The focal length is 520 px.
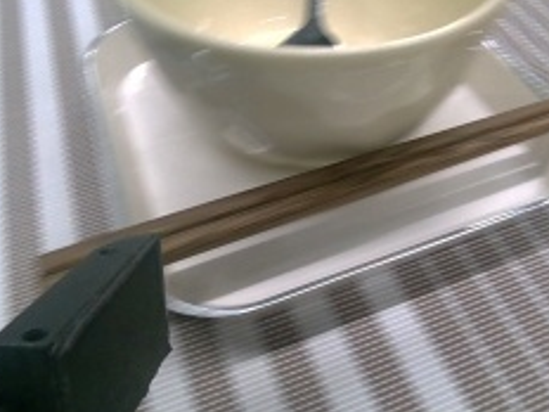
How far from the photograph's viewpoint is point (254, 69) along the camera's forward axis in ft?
0.413

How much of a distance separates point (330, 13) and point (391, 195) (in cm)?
8.7

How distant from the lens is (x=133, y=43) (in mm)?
221

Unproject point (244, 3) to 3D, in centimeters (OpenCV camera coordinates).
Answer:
(-1.1, -7.9, 20.6)

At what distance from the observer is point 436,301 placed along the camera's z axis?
0.151 m

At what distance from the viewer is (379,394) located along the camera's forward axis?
0.442 ft

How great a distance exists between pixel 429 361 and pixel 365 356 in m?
0.018

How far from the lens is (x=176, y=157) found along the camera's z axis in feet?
0.629

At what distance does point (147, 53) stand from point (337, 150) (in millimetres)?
61

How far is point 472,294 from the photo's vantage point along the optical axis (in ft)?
0.498

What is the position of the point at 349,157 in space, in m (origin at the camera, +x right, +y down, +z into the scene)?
(0.023, -0.015, 0.160)

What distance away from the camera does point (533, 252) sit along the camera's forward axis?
16.0 cm

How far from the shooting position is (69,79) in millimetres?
230

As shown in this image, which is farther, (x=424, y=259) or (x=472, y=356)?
(x=424, y=259)

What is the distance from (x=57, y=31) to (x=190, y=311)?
0.584 ft

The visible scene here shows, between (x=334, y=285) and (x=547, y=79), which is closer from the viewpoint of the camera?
(x=334, y=285)

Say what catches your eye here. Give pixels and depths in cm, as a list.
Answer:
- white rectangular tray [382, 223]: 16.9 cm
- cream ceramic bowl [311, 53]: 11.8 cm
- brown wooden chopsticks [382, 169]: 15.5 cm
- striped mat [405, 396]: 13.4 cm

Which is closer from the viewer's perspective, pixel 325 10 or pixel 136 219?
pixel 136 219
